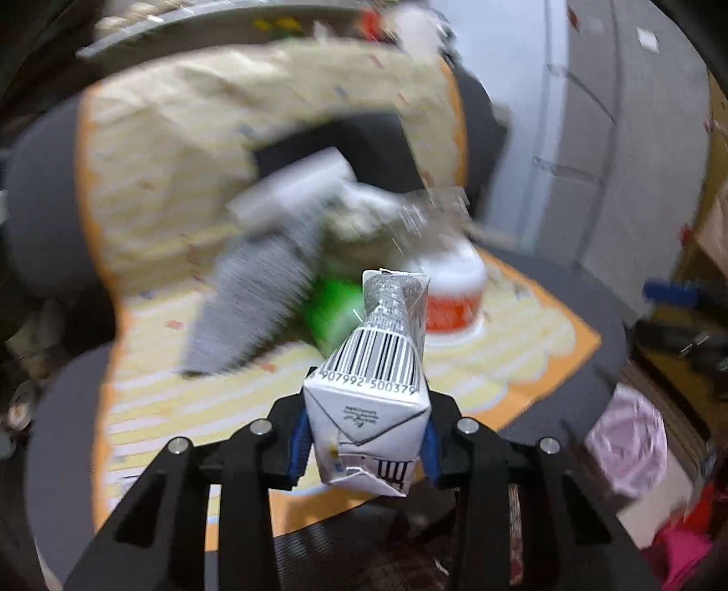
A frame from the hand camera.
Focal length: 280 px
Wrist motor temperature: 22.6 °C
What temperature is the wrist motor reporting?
The wrist motor is reporting 22.6 °C.

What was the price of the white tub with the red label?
Can't tell from the photo

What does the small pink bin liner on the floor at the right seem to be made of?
It seems to be made of thin plastic.

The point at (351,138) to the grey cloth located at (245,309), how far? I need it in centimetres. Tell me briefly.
I get 22.5 cm.

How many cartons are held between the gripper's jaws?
Just one

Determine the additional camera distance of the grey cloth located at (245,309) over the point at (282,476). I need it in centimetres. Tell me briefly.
By about 17.6 cm.

